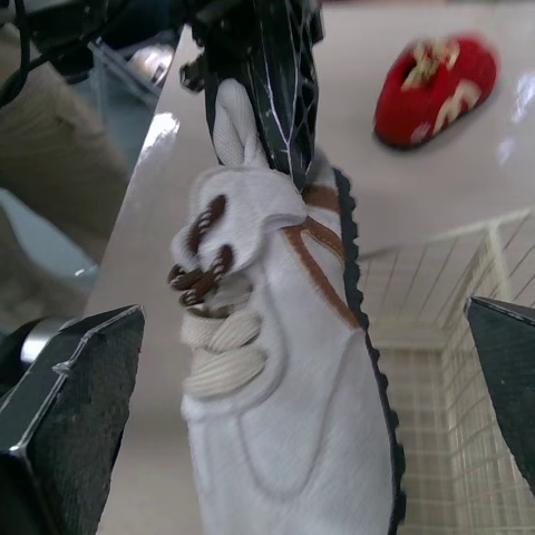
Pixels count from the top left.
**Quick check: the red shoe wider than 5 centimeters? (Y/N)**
Y.

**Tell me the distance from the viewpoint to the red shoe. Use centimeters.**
36.4 centimeters.

